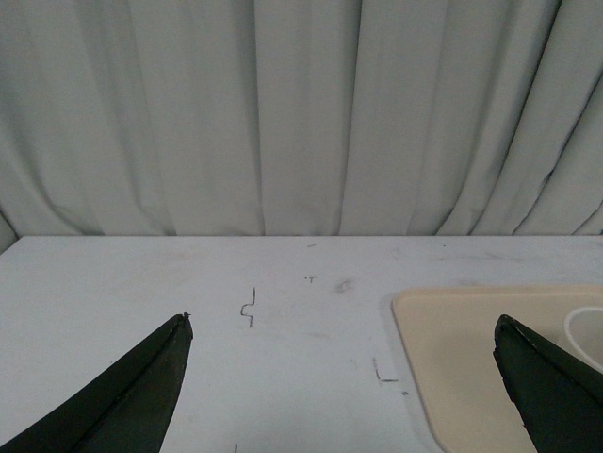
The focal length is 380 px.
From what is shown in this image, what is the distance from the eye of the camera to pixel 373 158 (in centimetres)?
49.8

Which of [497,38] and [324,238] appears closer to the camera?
[497,38]

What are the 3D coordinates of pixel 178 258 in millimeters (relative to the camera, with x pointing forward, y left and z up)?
(556, 181, -39)

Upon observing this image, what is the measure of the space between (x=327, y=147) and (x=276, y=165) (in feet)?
0.24

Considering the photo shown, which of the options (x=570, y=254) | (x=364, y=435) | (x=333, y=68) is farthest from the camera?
(x=570, y=254)

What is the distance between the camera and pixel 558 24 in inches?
16.38

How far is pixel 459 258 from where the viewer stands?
1.849 feet

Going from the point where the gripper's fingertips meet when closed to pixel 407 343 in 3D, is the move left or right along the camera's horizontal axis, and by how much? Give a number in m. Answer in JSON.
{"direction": "right", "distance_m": 0.109}

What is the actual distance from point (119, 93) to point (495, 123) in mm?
475

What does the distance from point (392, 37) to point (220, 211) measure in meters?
0.33

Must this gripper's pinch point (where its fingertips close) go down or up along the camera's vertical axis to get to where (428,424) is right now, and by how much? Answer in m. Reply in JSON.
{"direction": "down", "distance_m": 0.152}

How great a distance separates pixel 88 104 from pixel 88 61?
0.05 meters

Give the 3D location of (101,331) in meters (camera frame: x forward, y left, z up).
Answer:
(0.433, 0.232, -0.115)

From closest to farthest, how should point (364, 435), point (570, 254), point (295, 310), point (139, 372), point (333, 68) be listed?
point (139, 372), point (364, 435), point (333, 68), point (295, 310), point (570, 254)

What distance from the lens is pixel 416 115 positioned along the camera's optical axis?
46.4 cm

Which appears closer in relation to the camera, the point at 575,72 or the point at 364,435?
the point at 364,435

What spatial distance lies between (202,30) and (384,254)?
38.2 cm

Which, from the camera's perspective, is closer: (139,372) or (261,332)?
(139,372)

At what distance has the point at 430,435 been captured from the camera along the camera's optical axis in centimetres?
32.7

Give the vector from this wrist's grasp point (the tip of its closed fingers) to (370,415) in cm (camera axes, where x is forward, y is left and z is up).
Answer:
(24.3, -5.5, -14.7)

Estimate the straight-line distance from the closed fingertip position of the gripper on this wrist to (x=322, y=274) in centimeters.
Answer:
42.6

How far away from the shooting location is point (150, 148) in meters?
0.50

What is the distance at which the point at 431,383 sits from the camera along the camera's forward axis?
371 mm

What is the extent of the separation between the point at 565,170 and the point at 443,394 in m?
0.37

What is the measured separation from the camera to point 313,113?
0.46 m

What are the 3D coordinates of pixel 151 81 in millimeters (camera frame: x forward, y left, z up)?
(440, 177, 177)

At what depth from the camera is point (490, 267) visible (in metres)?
0.55
